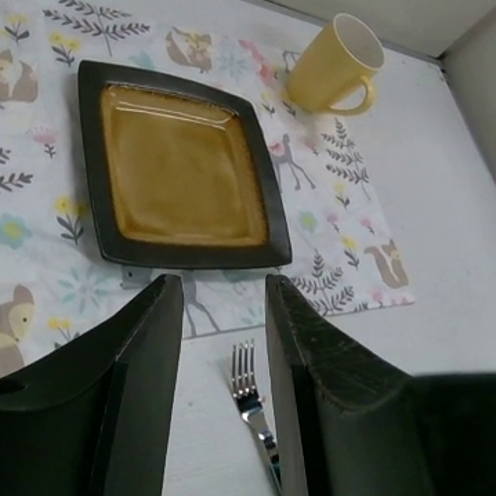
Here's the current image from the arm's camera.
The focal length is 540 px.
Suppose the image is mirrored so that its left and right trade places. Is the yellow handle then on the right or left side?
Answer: left
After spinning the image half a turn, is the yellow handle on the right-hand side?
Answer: no
